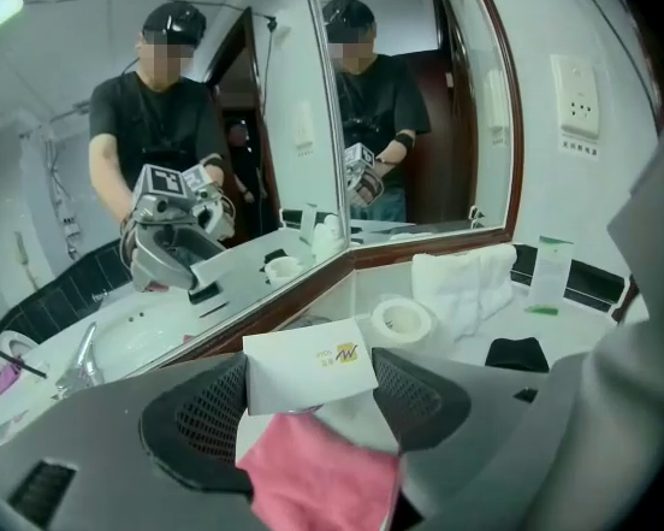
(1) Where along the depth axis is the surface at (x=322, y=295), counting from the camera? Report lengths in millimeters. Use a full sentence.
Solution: The distance from the camera to the surface at (x=322, y=295) is 232 millimeters.
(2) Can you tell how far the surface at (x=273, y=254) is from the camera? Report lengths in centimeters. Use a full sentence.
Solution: The estimated depth of the surface at (x=273, y=254) from the camera is 52.5 centimeters.
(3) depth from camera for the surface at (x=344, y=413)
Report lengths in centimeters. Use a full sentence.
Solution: Seen from the camera, the surface at (x=344, y=413) lies at a depth of 18.5 centimeters.
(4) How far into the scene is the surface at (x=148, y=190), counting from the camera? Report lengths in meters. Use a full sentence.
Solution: The depth of the surface at (x=148, y=190) is 0.150 meters.
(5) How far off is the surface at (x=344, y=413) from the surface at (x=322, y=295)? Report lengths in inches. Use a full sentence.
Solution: The distance from the surface at (x=322, y=295) to the surface at (x=344, y=413) is 5.9 inches.
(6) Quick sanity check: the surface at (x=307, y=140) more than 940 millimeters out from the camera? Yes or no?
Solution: no
